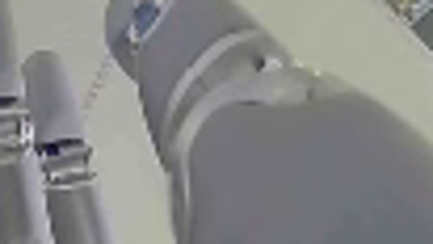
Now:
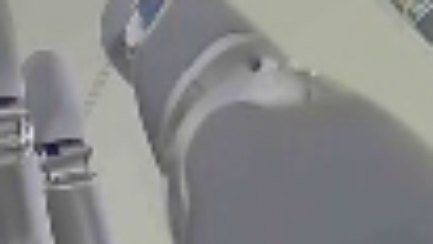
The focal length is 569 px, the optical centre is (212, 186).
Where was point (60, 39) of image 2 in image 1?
[60, 39]
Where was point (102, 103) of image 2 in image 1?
[102, 103]
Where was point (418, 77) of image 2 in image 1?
[416, 77]
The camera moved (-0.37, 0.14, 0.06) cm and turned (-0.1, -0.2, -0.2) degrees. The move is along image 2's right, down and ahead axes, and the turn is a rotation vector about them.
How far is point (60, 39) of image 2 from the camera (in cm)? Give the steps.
Same point in image 1: (60, 39)
Lens distortion: too large to triangulate
Estimated depth: about 93.4 cm
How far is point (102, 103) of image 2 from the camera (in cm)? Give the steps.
Same point in image 1: (102, 103)
Lens distortion: too large to triangulate
Estimated depth: about 96.6 cm
